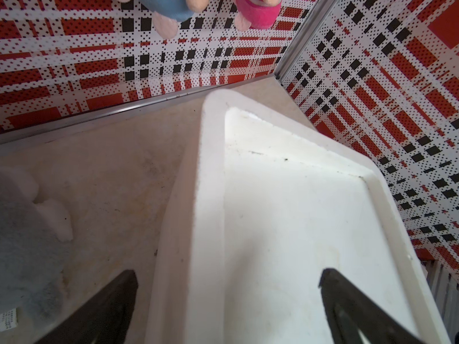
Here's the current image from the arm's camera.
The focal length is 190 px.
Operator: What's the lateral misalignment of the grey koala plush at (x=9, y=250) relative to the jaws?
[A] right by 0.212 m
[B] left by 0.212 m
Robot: [B]
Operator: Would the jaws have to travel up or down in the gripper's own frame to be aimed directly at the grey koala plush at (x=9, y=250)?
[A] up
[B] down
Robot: [B]
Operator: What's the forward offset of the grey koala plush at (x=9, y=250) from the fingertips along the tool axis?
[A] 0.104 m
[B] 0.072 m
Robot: [B]
